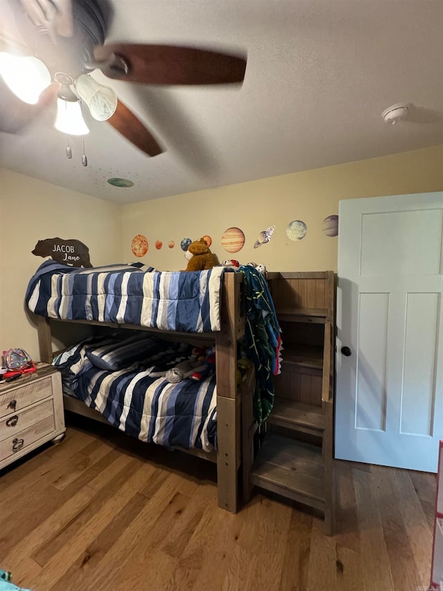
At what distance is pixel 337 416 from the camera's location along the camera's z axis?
6.18 feet

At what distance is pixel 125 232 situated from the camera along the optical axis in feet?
9.64

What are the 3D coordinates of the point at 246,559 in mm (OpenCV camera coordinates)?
(123, 1322, 1193)

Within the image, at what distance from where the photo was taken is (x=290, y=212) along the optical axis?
2.08m

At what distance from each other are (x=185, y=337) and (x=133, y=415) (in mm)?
974

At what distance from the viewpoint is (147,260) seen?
9.25ft

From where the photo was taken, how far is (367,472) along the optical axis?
69.7 inches

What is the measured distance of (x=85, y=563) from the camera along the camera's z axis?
1.18 m

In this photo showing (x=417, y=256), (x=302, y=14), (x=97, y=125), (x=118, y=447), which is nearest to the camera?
(x=302, y=14)

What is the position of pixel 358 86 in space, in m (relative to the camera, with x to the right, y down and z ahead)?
(0.66, -1.00, 1.14)

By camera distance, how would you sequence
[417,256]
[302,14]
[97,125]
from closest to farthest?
[302,14], [97,125], [417,256]

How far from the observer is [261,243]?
2205 millimetres

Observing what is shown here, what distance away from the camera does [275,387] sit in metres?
1.92

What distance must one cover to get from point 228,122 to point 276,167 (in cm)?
72

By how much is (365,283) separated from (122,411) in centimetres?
203

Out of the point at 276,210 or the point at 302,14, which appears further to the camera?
the point at 276,210

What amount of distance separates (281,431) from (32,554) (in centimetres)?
173

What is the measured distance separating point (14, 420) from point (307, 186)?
2910mm

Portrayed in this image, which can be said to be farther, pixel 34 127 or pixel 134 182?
pixel 134 182

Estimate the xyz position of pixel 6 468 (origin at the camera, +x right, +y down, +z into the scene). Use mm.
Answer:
(-1606, 1293, 1779)

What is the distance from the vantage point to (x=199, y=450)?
5.16 ft

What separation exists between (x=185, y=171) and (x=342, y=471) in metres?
2.67

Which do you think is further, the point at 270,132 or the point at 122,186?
the point at 122,186
